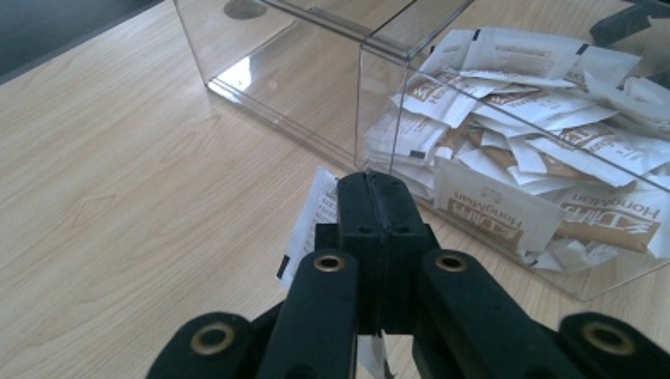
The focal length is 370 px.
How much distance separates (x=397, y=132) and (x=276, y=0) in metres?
0.097

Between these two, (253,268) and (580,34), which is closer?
(253,268)

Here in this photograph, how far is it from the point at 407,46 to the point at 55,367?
243 mm

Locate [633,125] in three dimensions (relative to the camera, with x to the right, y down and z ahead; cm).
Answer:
(16.7, -3.6, 20.8)

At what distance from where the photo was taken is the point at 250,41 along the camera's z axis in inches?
9.06

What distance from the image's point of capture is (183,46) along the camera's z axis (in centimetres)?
35.4

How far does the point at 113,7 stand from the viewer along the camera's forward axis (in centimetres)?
160.4

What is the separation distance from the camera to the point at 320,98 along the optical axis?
0.741 feet

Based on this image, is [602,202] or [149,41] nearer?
[602,202]

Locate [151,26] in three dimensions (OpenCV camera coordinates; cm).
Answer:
(-18.9, -16.8, 37.4)

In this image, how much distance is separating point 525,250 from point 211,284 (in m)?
0.183

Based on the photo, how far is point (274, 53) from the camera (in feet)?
0.733

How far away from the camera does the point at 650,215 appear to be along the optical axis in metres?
0.176

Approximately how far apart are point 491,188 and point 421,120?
0.193ft

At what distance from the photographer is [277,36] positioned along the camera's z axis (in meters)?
0.210

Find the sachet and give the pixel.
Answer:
[317,210]

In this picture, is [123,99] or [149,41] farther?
[149,41]

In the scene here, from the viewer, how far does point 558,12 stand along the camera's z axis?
1.269 feet

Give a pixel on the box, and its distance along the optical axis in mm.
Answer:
[310,55], 204 mm
